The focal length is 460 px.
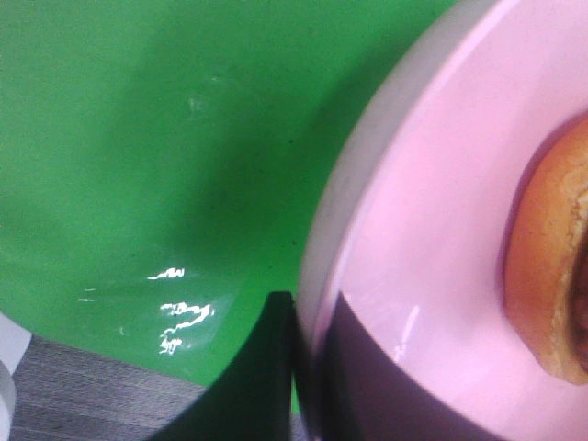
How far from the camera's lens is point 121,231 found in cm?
17.9

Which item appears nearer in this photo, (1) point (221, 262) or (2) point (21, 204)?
(2) point (21, 204)

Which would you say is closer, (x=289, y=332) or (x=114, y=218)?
(x=289, y=332)

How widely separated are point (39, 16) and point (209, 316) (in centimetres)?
13.0

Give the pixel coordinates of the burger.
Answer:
[551,266]

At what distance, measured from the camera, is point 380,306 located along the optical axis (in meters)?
0.122

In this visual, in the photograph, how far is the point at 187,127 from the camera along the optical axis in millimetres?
179

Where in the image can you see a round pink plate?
(432, 230)

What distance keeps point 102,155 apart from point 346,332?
120mm

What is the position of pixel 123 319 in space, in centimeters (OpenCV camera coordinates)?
(-7.0, 4.7, 18.8)

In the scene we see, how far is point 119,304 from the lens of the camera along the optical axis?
0.186m

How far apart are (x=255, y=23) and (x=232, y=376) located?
14.0cm

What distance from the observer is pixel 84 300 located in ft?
0.593

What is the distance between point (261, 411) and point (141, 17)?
14.5 cm

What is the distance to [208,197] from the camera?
0.616 feet

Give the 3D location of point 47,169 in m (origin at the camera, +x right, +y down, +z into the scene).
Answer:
(-0.088, -0.012, 0.165)

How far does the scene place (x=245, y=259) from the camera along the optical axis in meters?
0.200

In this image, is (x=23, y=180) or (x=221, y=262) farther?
(x=221, y=262)

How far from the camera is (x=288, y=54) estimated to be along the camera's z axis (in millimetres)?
185
